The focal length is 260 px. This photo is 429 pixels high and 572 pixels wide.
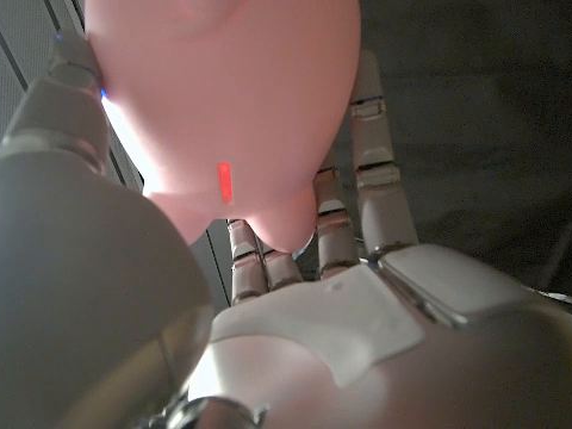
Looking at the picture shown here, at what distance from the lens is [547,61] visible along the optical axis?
1.592ft

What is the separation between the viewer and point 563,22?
18.26 inches

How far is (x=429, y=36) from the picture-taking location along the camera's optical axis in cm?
50.7

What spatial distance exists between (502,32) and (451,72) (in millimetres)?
74

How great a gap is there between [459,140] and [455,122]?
31 mm

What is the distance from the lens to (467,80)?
520mm

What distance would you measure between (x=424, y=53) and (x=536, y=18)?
142mm

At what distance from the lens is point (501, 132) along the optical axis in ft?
1.752

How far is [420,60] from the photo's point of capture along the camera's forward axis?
52.0 cm

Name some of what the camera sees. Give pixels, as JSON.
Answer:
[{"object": "piggy bank", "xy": [235, 107]}]

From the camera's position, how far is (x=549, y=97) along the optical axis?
50.3 centimetres

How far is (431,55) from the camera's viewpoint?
1.689 feet

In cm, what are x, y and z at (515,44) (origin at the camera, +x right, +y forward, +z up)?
(35.8, 48.8, 24.8)

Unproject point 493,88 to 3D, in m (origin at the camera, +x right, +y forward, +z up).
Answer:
(0.347, 0.515, 0.196)
